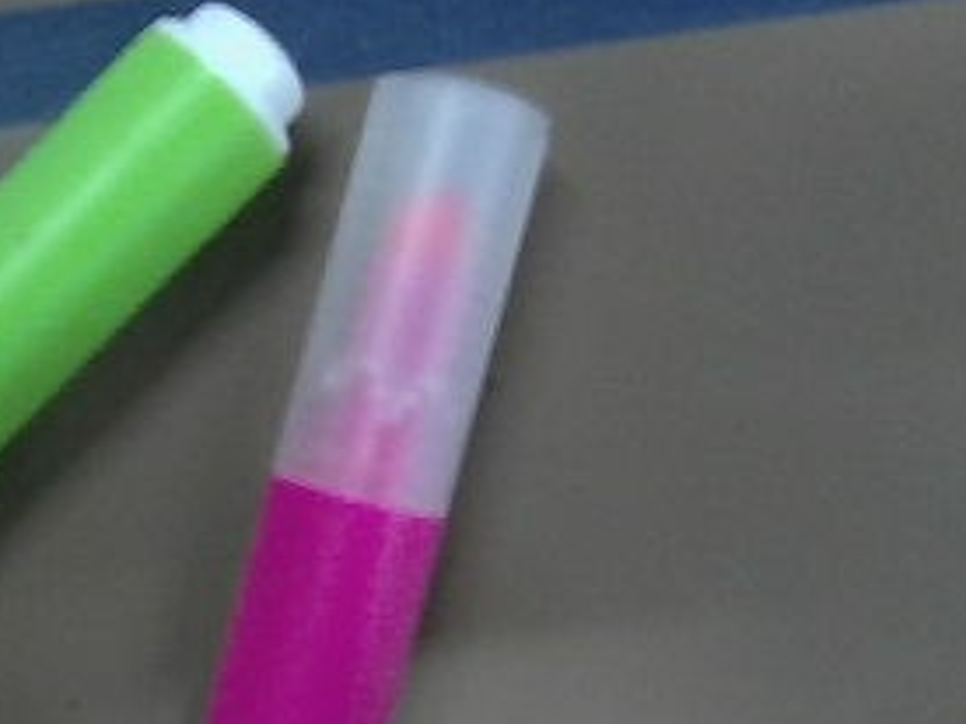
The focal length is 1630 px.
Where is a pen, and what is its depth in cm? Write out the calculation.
Pixel: (383, 400)
Opposite edges: (224, 656), (393, 701)
Size in pixels = √((393 − 224)² + (701 − 656)²) = 175 px
Real size ≈ 1.5 cm
Depth = focal length × real size / size in pixels = 1630 × 1.5 / 175 = 14.0 cm
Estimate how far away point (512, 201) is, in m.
0.140
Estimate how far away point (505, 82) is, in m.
0.147
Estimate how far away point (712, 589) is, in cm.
14.9
